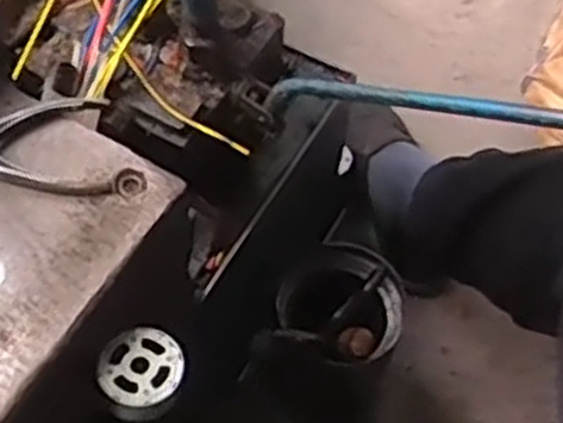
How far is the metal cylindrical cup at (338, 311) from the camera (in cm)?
85.1
